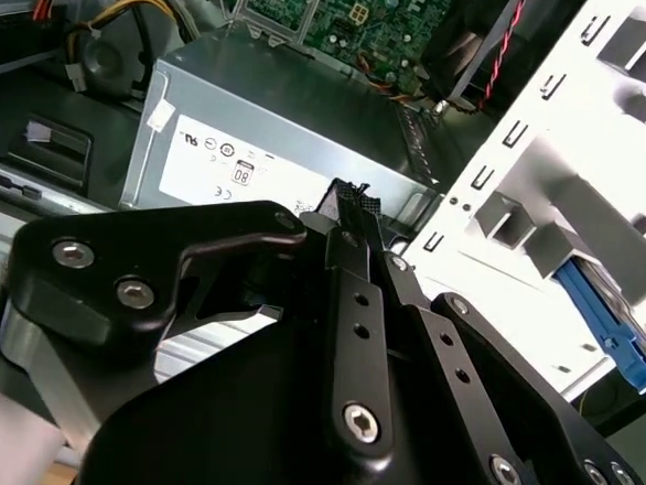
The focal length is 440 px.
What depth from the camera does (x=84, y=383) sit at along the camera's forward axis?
6.5 centimetres

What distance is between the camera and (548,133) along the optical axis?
0.342m

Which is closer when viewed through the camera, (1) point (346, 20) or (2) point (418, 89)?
(1) point (346, 20)

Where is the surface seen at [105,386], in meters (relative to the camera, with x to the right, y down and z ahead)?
(-0.033, 0.022, 0.066)

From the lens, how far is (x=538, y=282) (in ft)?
1.409

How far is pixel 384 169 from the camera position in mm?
204

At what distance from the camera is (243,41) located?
0.265 metres

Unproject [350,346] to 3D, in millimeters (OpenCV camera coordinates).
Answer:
(5, 18, 77)

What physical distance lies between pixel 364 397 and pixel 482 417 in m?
0.022

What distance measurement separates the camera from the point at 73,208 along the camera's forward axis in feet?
0.706

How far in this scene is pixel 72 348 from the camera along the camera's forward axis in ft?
0.225

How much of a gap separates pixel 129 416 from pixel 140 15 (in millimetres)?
329

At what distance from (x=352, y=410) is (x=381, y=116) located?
0.237 m

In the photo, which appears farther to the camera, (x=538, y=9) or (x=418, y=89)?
(x=418, y=89)

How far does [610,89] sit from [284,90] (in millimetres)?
256

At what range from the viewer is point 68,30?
11.95 inches

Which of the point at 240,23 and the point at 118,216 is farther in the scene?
the point at 240,23
